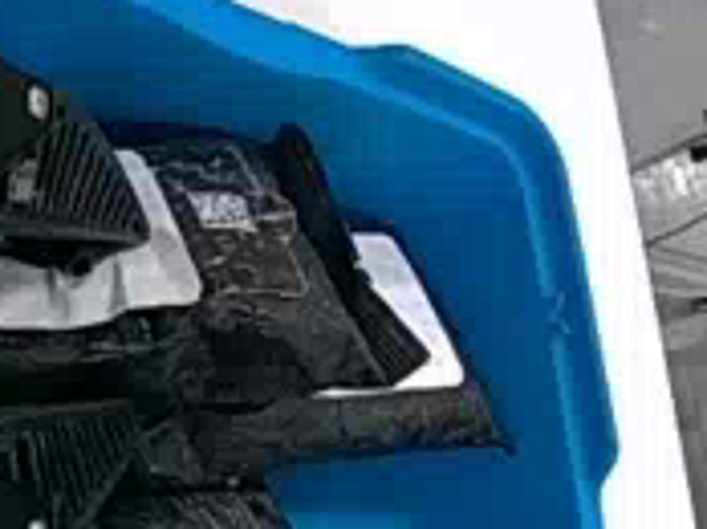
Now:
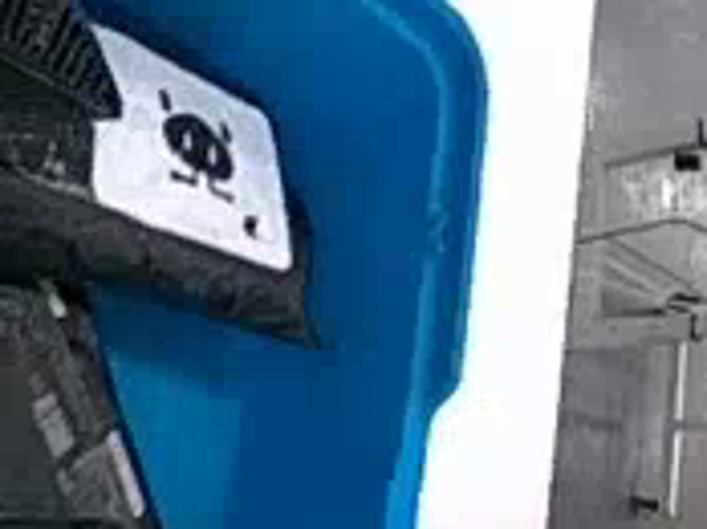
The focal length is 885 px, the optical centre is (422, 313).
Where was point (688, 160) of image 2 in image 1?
[704, 150]
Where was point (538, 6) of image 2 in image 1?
[556, 57]
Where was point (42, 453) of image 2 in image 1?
out of view
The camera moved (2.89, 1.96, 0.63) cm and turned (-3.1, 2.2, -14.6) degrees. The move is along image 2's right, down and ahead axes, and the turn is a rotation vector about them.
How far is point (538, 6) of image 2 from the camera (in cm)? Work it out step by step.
In image 1: (556, 57)
Lens distortion: small
Corrected for the turn = (556, 57) rotated by (3.1, -2.2, 14.6) degrees = (590, 45)
Shift in x = 590 - 538 = 52 px
Pixels from centre = 590 - 422 = 168 px
Depth = (focal length * move right - pixels from centre * move ahead) / shift = (885 * 2.89 - 168 * 0.63) / 52 = (2557.65 - 105.84) / 52 = 2451.81 / 52 = 47.2 cm
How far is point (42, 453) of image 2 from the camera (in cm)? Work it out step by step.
In image 1: out of view, so can't triangulate
Depth by eye: about 21.4 cm
